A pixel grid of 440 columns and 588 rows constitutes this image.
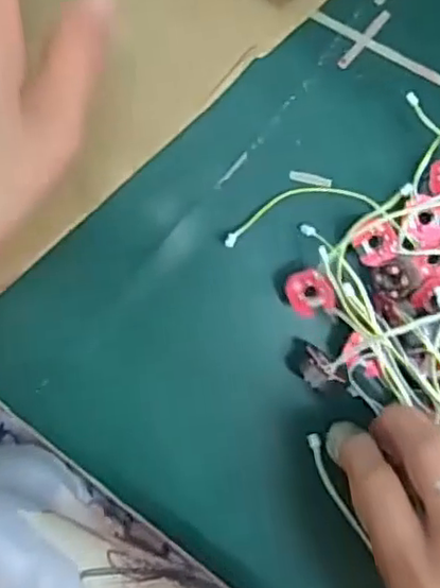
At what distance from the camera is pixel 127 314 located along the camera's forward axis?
0.296 m

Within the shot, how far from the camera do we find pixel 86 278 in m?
0.290

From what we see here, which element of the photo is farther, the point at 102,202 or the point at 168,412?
the point at 168,412

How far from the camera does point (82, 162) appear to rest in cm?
27.4

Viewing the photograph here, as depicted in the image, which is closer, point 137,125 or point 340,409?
point 137,125

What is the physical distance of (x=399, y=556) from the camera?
0.264 m

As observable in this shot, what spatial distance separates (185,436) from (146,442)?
1.8 centimetres

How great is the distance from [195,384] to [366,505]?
0.085 metres

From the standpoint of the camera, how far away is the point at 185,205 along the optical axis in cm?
29.2

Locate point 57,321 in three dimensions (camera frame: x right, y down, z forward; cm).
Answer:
(-7.3, 1.1, 29.2)

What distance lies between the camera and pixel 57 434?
11.83 inches

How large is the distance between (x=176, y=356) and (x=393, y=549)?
0.111m

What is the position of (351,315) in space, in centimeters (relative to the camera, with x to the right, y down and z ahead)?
(5.4, 0.7, 29.1)

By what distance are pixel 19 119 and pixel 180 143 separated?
11.7cm

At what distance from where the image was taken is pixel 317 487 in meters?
0.320

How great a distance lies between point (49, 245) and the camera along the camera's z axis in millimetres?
279

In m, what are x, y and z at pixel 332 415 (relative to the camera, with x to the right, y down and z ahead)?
(0.049, 0.052, 0.316)

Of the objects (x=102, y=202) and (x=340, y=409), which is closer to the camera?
(x=102, y=202)

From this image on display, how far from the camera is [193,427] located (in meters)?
0.315

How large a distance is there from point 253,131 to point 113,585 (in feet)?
0.611

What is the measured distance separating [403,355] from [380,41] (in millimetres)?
139
